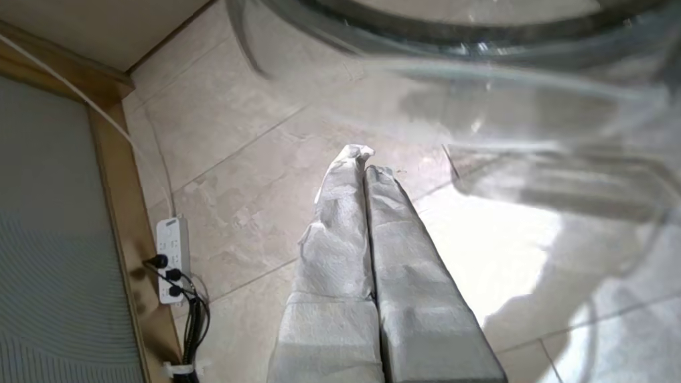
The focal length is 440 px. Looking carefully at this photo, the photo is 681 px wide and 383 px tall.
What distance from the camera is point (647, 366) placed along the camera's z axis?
715 millimetres

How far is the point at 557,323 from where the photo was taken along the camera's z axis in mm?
779

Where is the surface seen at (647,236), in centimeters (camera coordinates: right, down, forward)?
(51.2, 7.5, 74.1)

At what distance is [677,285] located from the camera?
714 mm

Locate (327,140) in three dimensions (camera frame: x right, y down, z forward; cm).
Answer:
(-3.4, -12.4, 105.6)

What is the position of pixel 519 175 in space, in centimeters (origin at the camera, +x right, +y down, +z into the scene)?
(34.1, -3.1, 84.6)

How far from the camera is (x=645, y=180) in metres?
0.754

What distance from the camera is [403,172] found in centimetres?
94.7

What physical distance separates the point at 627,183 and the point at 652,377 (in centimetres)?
31.8

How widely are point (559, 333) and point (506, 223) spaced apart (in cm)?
21.2

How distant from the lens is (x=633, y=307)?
28.92 inches

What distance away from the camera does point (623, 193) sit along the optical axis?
76.5 centimetres

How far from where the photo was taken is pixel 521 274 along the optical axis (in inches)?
32.18

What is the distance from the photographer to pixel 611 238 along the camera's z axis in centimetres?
76.3

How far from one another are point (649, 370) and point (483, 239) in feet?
1.077
